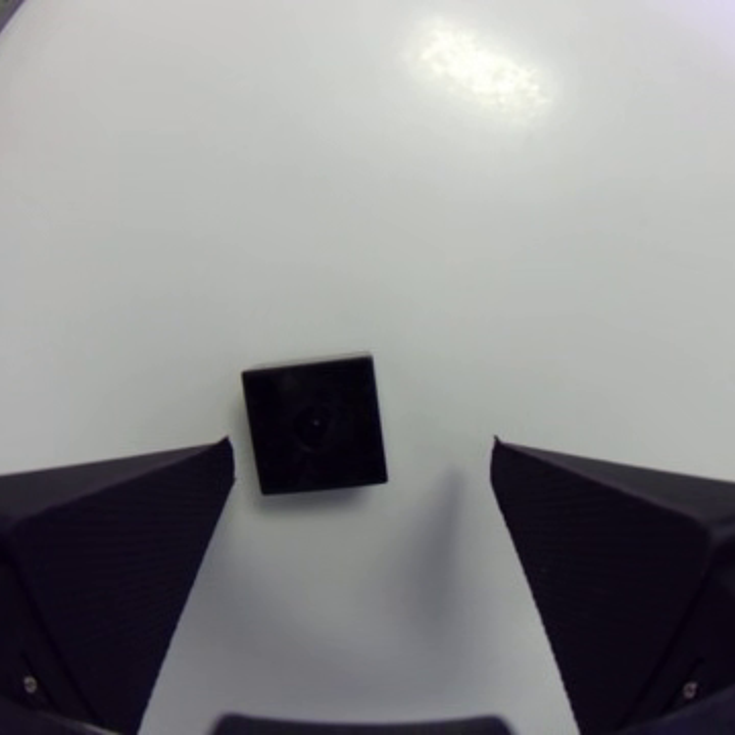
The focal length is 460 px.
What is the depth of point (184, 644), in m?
0.13
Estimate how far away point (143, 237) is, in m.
0.13
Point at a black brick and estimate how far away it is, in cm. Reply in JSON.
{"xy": [315, 425], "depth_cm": 11.0}
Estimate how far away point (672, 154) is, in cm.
12.7
